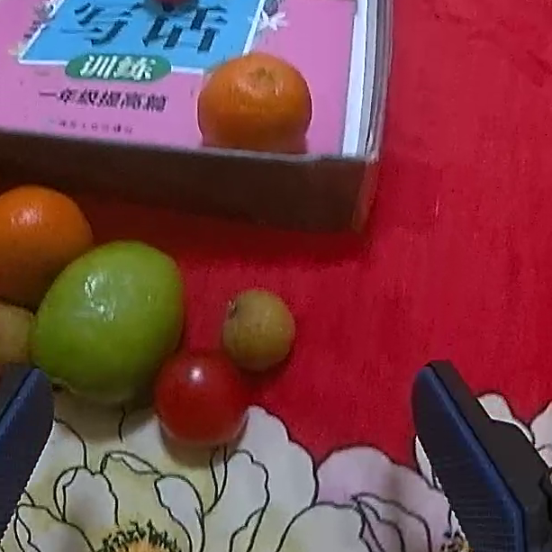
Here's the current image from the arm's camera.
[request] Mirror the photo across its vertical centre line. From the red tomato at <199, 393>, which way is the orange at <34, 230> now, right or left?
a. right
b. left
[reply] a
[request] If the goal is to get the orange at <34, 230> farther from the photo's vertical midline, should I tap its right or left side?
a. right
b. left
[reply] a
